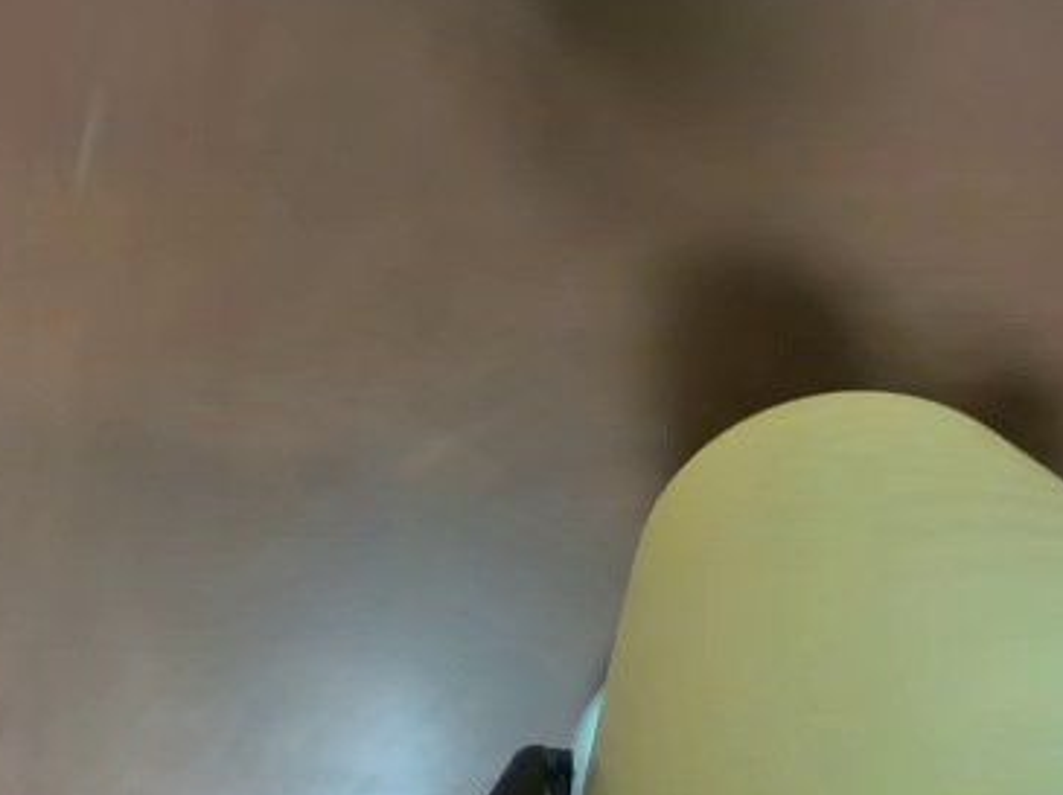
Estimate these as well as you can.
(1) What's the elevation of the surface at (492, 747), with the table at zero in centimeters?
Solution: It's 0.0 centimetres up.
